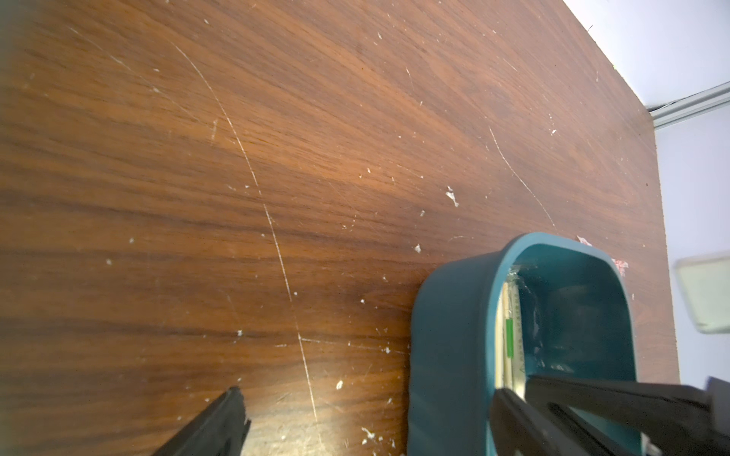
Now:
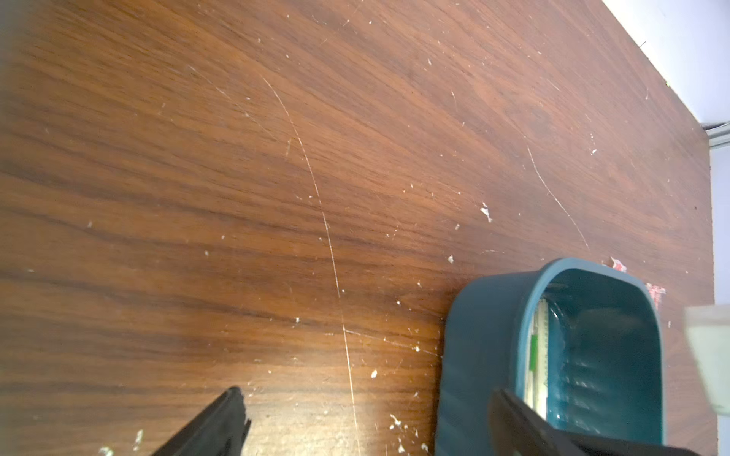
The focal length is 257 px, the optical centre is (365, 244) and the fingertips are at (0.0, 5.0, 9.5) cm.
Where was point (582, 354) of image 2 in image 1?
[555, 336]
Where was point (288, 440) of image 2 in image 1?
out of view
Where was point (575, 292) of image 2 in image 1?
[544, 271]
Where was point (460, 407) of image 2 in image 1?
[427, 408]
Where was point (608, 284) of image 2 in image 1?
[575, 260]
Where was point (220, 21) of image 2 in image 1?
out of view
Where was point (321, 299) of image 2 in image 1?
[268, 305]
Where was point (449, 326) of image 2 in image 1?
[414, 320]
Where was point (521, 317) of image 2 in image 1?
[487, 300]
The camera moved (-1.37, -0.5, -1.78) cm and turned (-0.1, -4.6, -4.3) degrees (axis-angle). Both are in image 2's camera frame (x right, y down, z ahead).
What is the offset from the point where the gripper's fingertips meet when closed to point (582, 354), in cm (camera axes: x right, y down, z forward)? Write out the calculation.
In image 1: (555, 336)
Lens distortion: small
With the camera's turn undone = (555, 336) rotated by (0.1, 4.6, 4.3) degrees = (581, 357)
Shift in y = 357 − 354 = 3 px, too small to triangulate
Estimated depth ≈ 21.2 cm
Right of the camera ≈ 18.0 cm
Down from the camera ≈ 8.5 cm
Offset = (right, down, depth) − fingertips = (18.0, 8.5, 21.2) − (0.0, 5.0, 9.5) = (18.0, 3.5, 11.7) cm
Between the fingers? no
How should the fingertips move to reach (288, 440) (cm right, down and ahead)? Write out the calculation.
In image 1: out of view, so can't triangulate
Estimated depth ≈ 13.3 cm
Right of the camera ≈ -4.0 cm
Down from the camera ≈ 9.5 cm
Offset = (right, down, depth) − fingertips = (-4.0, 9.5, 13.3) − (0.0, 5.0, 9.5) = (-4.0, 4.5, 3.8) cm
Between the fingers? no
